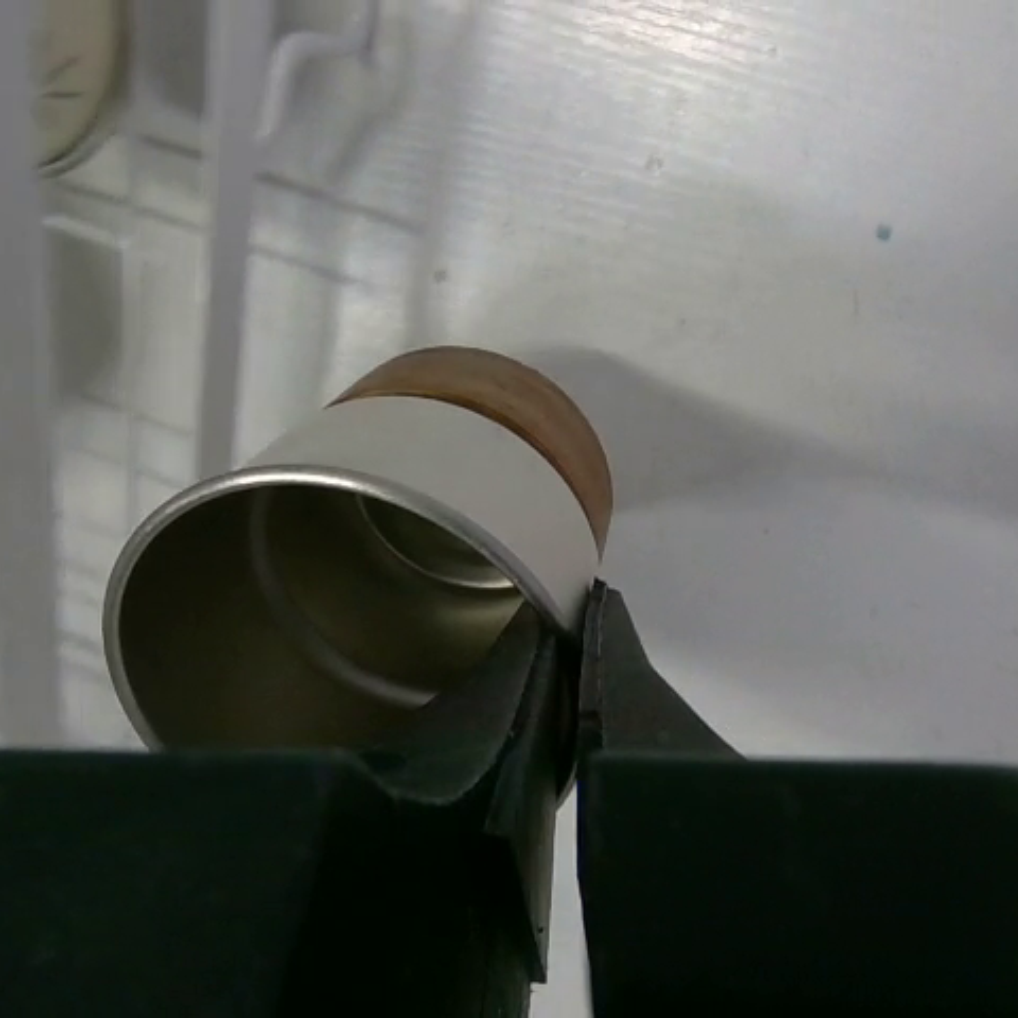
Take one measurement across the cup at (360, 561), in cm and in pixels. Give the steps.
Real span ≈ 9.7 cm
Edge pixels: (117, 687), (597, 439)
Span in the image = √((597 - 117)² + (687 - 439)²) = 540 px
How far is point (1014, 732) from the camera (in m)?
0.23
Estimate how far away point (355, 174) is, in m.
0.22
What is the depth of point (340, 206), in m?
0.22
